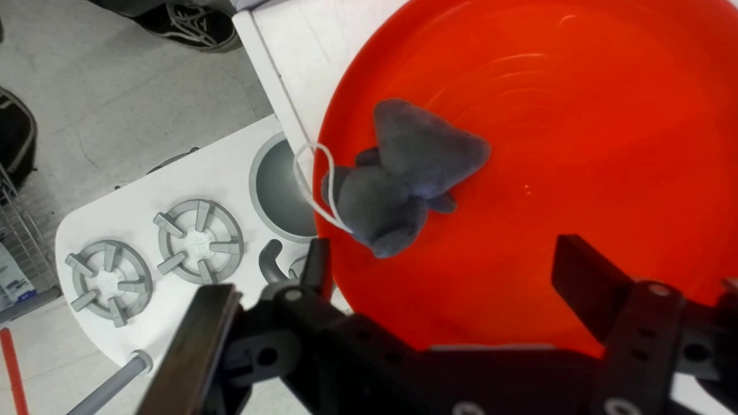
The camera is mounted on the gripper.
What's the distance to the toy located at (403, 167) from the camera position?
6.6 inches.
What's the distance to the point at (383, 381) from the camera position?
3.1 inches.
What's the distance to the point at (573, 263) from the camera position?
5.9 inches.
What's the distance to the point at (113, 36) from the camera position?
40.5 inches.
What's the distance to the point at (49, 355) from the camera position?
50.0 inches.
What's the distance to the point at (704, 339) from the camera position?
4.4 inches.
